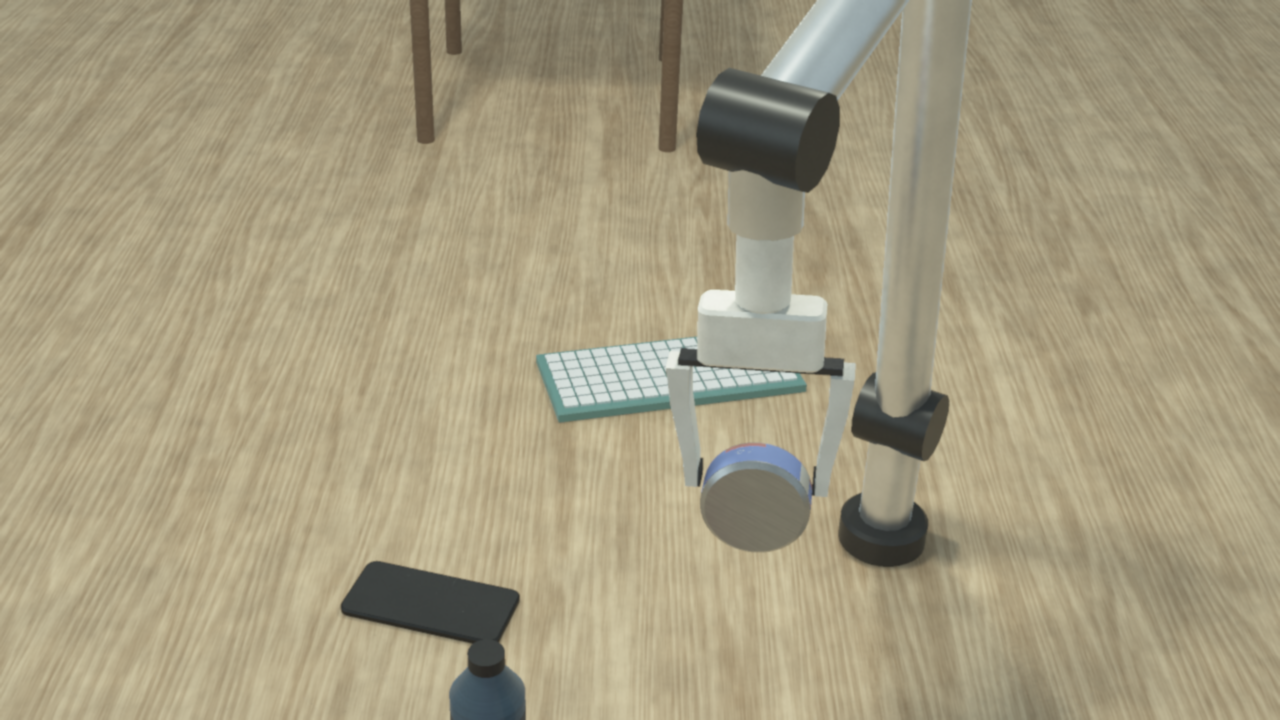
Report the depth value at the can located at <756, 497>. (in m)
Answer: 1.12 metres
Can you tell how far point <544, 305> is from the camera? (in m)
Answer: 1.91 metres
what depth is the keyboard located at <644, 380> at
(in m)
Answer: 1.74 metres
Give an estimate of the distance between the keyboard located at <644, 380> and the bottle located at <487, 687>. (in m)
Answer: 0.63 metres
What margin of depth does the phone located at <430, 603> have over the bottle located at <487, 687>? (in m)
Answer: 0.25 metres
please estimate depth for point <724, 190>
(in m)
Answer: 2.21 metres
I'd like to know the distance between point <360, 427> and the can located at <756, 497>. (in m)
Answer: 0.68 metres
